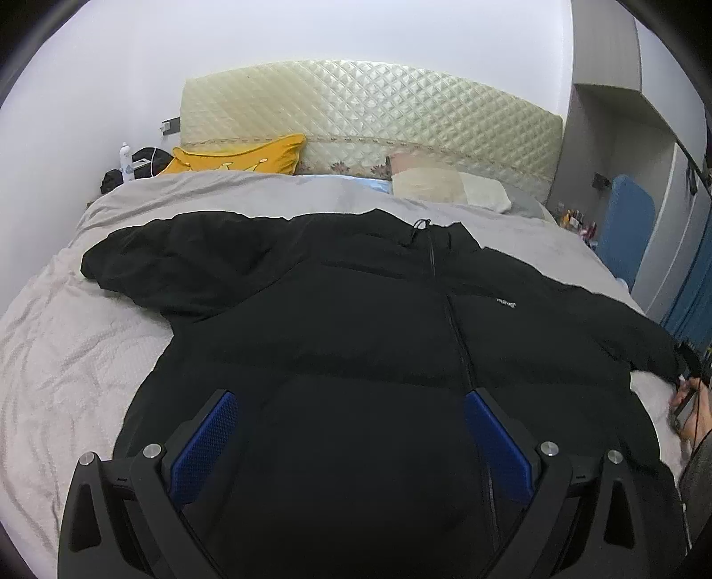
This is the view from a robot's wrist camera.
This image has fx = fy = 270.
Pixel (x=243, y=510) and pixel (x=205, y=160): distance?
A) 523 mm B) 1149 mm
B
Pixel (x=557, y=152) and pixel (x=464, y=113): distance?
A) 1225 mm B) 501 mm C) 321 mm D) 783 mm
B
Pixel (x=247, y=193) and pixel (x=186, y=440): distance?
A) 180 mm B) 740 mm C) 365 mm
B
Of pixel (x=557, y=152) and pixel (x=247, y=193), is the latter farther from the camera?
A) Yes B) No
B
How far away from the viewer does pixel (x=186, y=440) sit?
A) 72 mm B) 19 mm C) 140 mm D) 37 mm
A
